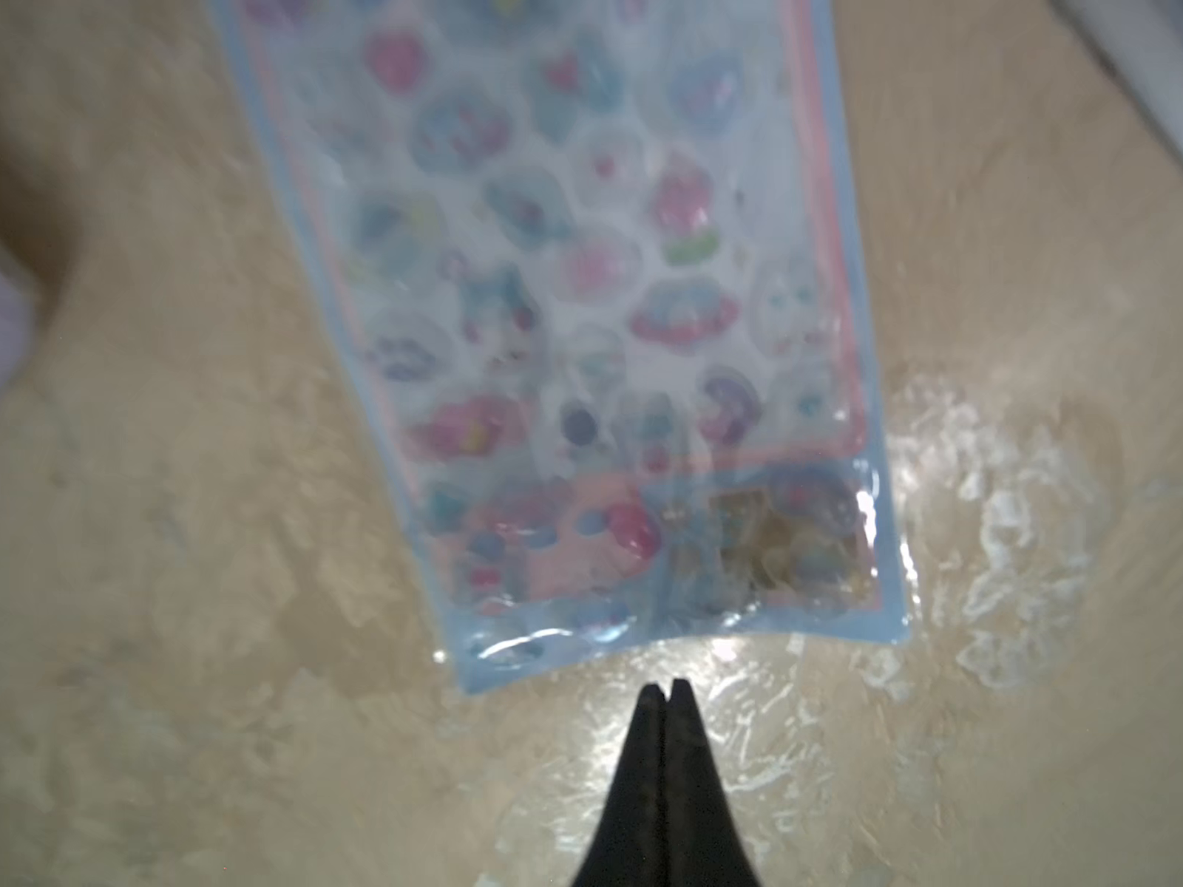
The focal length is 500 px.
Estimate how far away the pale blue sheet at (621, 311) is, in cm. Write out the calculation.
Actual size ≈ 10.2 cm
Edges: (335, 347), (864, 281)
Size in pixels = √((864 − 335)² + (347 − 281)²) = 533 px
Distance from the camera = focal length × actual size / size in pixels = 500 × 10.2 / 533 = 9.6 cm
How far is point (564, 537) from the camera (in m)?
0.106
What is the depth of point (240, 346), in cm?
10.2
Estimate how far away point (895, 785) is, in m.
0.115
